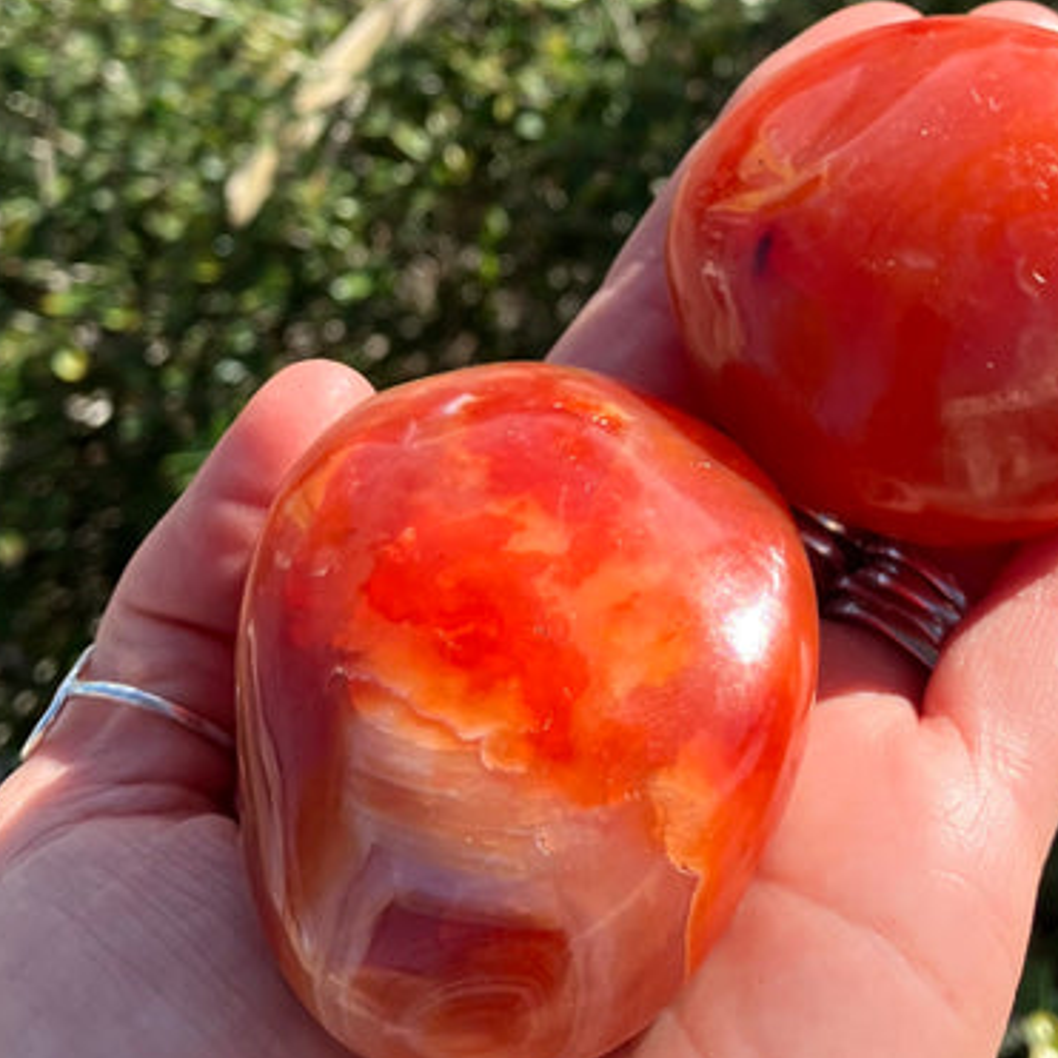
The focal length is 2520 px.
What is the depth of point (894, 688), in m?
0.25
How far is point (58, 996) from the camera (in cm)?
22.3
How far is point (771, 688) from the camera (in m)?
0.21
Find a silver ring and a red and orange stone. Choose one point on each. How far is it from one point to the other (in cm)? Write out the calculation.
Silver ring: at (121, 697), depth ≈ 24.0 cm
Red and orange stone: at (517, 717), depth ≈ 20.5 cm
Offset across the image ≈ 4.0 cm
Depth offset = 24.0 − 20.5 = 3.5 cm
Straight-line distance = √(offset across the image² + depth offset²) = √(4.0² + 3.5²) = 5.3 cm
